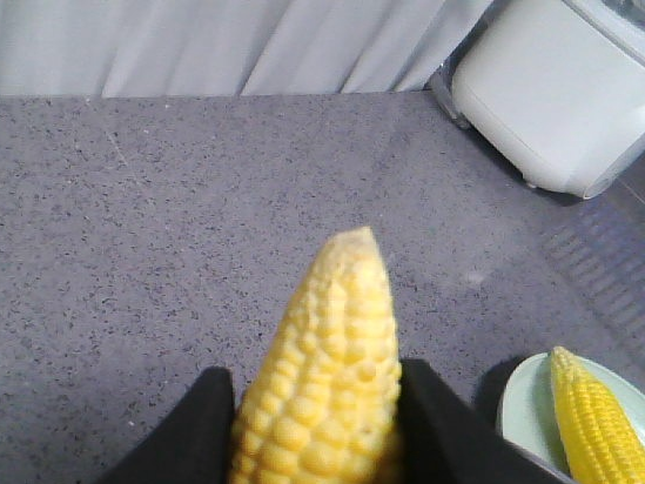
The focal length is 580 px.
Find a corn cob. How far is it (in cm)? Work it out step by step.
Pixel: (611, 463)
Edge pixels: (573, 474), (637, 437)
Apparent size = √((637 − 573)² + (474 − 437)²) = 74 px
Physical size ≈ 4.5 cm
Distance from the camera = focal length × physical size / apparent size = 580 × 4.5 / 74 = 35.3 cm
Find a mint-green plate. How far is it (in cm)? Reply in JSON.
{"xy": [528, 423], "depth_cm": 38.6}
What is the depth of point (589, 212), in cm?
68.8
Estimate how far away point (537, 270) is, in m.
0.546
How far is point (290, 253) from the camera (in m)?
0.402
